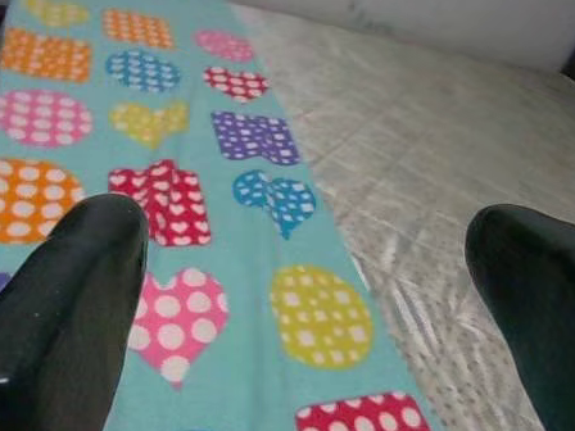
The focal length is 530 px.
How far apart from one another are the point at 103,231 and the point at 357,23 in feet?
3.347

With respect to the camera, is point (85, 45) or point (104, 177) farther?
point (85, 45)

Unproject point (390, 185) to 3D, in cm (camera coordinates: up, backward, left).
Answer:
(3.4, -59.2, -11.7)

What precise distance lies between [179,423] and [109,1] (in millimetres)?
619

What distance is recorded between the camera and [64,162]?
0.433 metres

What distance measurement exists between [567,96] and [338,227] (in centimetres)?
87.9

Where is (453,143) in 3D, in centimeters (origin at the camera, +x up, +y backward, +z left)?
(10.4, -74.4, -23.7)

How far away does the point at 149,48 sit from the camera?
2.119 feet

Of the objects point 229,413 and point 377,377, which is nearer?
point 229,413

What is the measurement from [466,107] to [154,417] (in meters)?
0.747

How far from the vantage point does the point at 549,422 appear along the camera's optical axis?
83mm

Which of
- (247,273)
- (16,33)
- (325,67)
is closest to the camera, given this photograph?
(247,273)

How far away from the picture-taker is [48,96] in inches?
19.51

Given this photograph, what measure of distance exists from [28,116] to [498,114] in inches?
28.91

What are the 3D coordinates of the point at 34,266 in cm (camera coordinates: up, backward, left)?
(-0.7, -7.1, 3.5)

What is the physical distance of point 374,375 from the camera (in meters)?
0.372

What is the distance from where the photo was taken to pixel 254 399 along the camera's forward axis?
12.84 inches

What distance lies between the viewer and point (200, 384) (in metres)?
0.322

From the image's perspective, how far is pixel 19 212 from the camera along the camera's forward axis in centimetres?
37.6

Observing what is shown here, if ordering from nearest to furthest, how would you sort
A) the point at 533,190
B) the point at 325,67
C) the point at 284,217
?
the point at 284,217 < the point at 533,190 < the point at 325,67

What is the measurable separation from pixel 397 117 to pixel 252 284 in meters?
0.443

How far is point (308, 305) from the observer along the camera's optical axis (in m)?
0.401

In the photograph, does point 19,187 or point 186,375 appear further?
point 19,187
